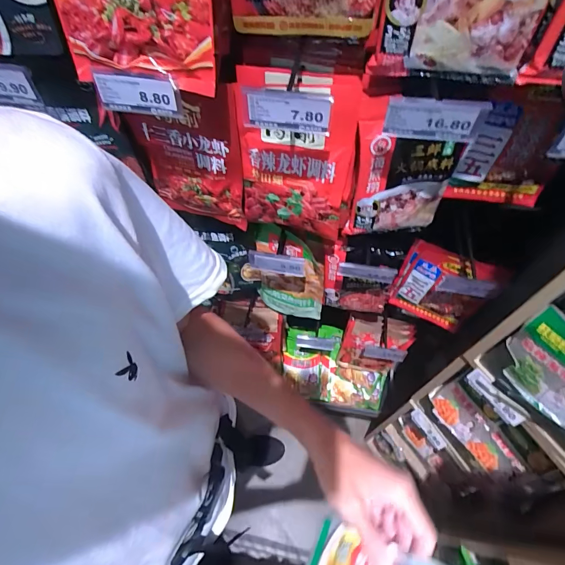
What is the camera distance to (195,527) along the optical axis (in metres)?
0.41

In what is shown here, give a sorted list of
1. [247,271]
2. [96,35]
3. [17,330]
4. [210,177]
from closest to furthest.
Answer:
[17,330]
[96,35]
[210,177]
[247,271]

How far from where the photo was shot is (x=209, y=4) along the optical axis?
0.35 metres

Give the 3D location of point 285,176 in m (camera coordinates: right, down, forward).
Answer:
(0.004, -0.158, 0.552)

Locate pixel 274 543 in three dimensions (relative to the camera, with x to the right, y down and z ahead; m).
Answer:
(-0.027, 0.847, 1.200)

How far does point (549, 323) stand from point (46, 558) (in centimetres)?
52.9

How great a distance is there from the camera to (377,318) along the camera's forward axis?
101.5cm

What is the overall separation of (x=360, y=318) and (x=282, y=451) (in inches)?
25.19

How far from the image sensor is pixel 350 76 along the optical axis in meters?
0.47

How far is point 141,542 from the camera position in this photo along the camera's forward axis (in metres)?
0.32

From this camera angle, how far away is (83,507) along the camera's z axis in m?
0.24

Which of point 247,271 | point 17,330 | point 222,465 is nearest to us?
point 17,330

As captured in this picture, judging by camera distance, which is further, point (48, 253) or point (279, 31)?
point (279, 31)

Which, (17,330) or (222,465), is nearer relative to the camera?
(17,330)

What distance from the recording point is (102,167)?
225mm

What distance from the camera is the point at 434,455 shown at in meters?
1.00

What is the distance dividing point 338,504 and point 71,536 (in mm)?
198

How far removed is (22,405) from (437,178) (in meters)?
0.54

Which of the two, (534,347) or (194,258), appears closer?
(194,258)

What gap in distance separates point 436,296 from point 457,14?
542mm

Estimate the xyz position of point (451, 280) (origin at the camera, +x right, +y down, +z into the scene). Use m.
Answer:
(0.289, -0.003, 0.632)

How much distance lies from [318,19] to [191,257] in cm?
30.0

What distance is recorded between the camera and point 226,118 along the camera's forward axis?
1.607 feet
